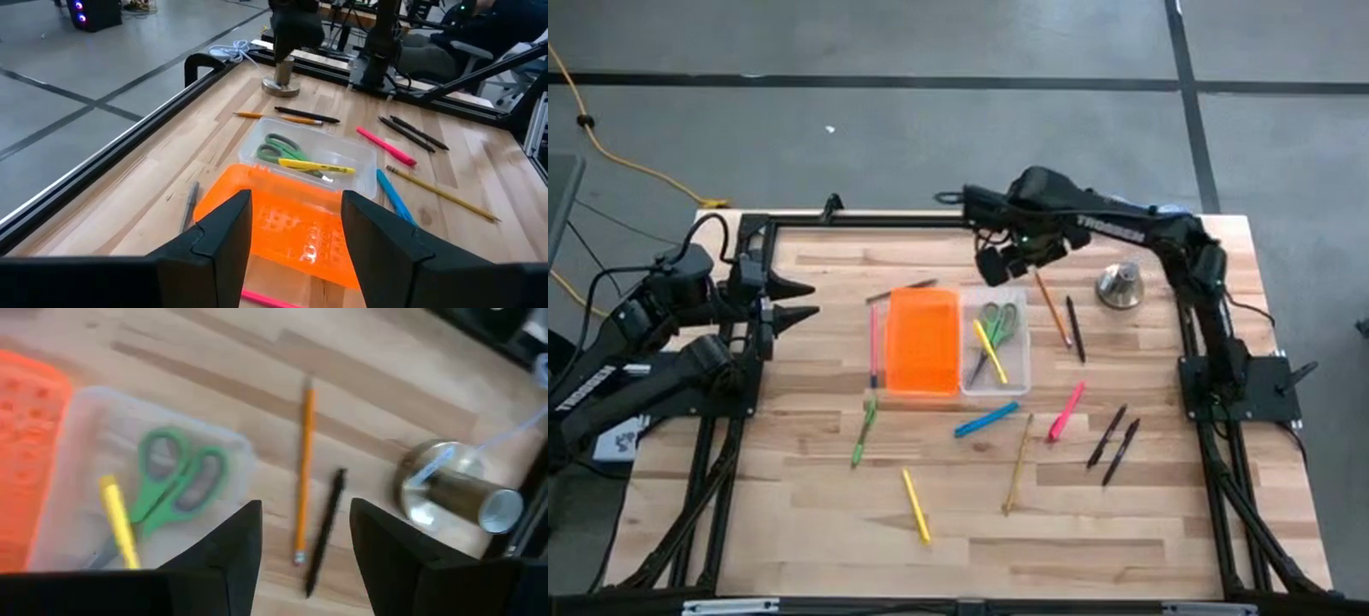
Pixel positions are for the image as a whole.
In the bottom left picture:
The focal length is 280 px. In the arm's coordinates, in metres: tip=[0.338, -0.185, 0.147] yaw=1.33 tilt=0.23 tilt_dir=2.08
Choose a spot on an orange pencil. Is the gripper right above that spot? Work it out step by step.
Orange pencil: pixel (305, 470)
Spot straight below the gripper: (263, 449)
Error right in the image ~ 0.040 m
Error up in the image ~ -0.021 m
Image right, in the arm's axes = (cos(yaw), sin(yaw)) = (cos(1.33), sin(1.33)) = (0.238, 0.971)
Image up, in the arm's axes = (-sin(yaw), cos(yaw)) = (-0.971, 0.238)
Move = error right * image right + error up * image up = 0.040 * (0.238, 0.971) + (-0.021) * (-0.971, 0.238) = (0.030, 0.034) m
New position = tip + move = (0.338, -0.185) + (0.030, 0.034) = (0.368, -0.151) m
Length of the move = sqrt(0.030**2 + 0.034**2) = 0.045 m
Lined up (within 0.02 m)? 0.045 >= 0.02, so no
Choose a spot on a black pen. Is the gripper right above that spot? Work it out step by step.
Black pen: pixel (325, 531)
Spot straight below the gripper: (263, 449)
Error right in the image ~ 0.063 m
Error up in the image ~ -0.085 m
Image right, in the arm's axes = (cos(yaw), sin(yaw)) = (cos(1.33), sin(1.33)) = (0.238, 0.971)
Image up, in the arm's axes = (-sin(yaw), cos(yaw)) = (-0.971, 0.238)
Move = error right * image right + error up * image up = 0.063 * (0.238, 0.971) + (-0.085) * (-0.971, 0.238) = (0.098, 0.041) m
New position = tip + move = (0.338, -0.185) + (0.098, 0.041) = (0.436, -0.144) m
Length of the move = sqrt(0.098**2 + 0.041**2) = 0.106 m
Lined up (within 0.02 m)? 0.106 >= 0.02, so no
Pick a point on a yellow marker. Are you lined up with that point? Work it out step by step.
Yellow marker: pixel (118, 523)
Spot straight below the gripper: (263, 449)
Error right in the image ~ -0.122 m
Error up in the image ~ -0.056 m
Image right, in the arm's axes = (cos(yaw), sin(yaw)) = (cos(1.33), sin(1.33)) = (0.238, 0.971)
Image up, in the arm's axes = (-sin(yaw), cos(yaw)) = (-0.971, 0.238)
Move = error right * image right + error up * image up = -0.122 * (0.238, 0.971) + (-0.056) * (-0.971, 0.238) = (0.025, -0.132) m
New position = tip + move = (0.338, -0.185) + (0.025, -0.132) = (0.363, -0.317) m
Length of the move = sqrt(0.025**2 + (-0.132)**2) = 0.134 m
Lined up (within 0.02 m)? 0.134 >= 0.02, so no
